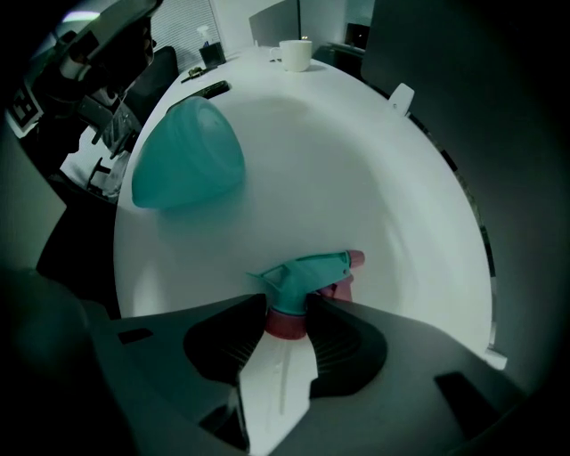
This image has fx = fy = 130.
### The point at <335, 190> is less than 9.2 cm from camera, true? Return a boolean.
false

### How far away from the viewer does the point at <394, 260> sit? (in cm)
around 10.5 cm

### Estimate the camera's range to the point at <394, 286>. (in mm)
around 99 mm

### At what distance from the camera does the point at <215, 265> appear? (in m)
around 0.115 m

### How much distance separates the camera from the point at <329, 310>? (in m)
around 0.071 m

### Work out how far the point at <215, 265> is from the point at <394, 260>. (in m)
around 0.168 m

